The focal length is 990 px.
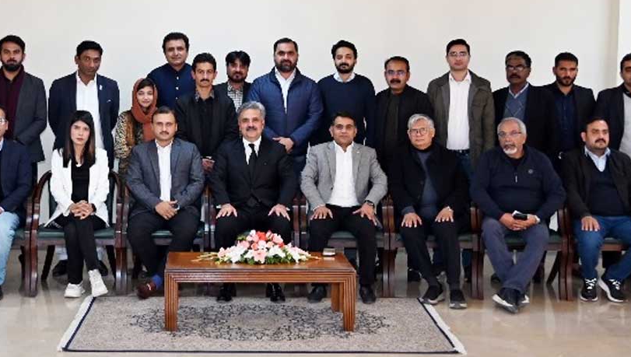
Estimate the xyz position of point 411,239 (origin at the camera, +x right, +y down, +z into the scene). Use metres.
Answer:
(0.65, 0.41, 6.74)

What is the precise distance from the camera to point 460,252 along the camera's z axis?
22.1 feet

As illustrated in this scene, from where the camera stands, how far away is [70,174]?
6860 millimetres

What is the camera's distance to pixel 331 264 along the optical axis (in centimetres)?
588

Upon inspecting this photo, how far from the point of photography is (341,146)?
23.1 ft

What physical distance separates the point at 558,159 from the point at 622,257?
995mm

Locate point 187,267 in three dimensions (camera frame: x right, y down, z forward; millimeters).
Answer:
(-740, 516, 5674)

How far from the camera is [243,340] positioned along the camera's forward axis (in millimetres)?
5558

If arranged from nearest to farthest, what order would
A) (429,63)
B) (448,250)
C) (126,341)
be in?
(126,341) < (448,250) < (429,63)

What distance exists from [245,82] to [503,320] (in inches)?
106

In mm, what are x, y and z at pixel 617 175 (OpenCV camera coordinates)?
(2104, -24, 7077)

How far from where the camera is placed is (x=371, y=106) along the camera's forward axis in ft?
24.8

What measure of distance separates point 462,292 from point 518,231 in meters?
0.58

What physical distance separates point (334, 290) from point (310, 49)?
3.46m

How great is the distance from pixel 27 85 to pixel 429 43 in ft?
12.5

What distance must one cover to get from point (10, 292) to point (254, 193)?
1.82m

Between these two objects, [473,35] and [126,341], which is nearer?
[126,341]

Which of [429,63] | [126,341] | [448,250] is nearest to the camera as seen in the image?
[126,341]

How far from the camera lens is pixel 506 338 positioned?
5769mm

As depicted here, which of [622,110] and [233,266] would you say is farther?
[622,110]

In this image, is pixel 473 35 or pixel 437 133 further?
pixel 473 35

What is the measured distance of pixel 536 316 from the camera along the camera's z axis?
250 inches

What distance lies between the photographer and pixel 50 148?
9005mm
